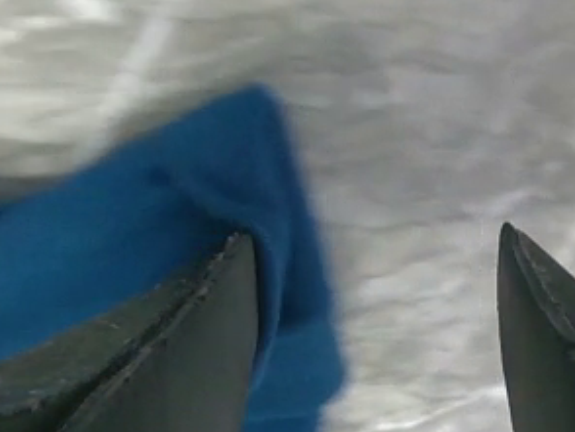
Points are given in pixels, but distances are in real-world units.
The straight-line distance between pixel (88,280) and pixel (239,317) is 2.0 in.
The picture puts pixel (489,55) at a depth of 6.6 in.
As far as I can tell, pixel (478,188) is 7.3 in from the camera.
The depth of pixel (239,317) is 5.2 in.
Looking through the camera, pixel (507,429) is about 9.2 in away.
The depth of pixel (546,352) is 3.6 in.
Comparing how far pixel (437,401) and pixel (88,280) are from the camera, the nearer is pixel (88,280).
